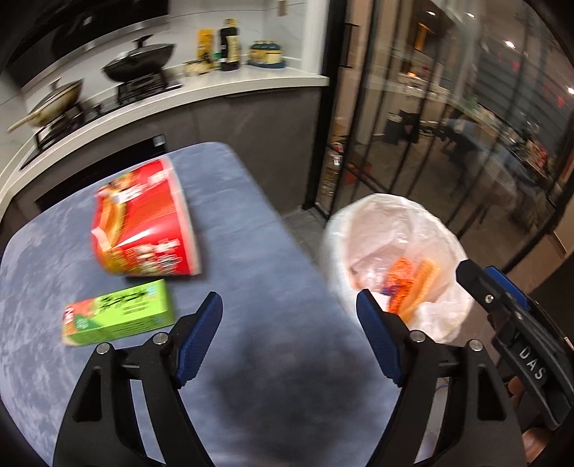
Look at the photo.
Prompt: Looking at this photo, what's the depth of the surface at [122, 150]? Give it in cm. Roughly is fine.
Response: 53 centimetres

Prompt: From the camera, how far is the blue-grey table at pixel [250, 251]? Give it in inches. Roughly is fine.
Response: 10 inches

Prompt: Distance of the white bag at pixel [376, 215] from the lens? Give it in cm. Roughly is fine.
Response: 36 centimetres

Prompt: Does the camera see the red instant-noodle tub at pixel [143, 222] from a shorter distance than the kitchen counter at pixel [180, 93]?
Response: yes

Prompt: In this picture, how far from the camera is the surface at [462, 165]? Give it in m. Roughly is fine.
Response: 0.46 metres

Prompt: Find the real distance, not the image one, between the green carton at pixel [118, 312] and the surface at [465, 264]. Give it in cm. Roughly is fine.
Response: 30 centimetres

